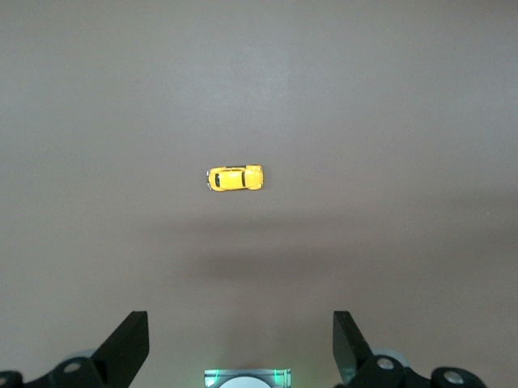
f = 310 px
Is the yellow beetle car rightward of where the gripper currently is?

nope

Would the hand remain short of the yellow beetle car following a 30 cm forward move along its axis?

yep

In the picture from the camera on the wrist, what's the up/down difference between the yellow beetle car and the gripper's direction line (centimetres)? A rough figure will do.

up by 6

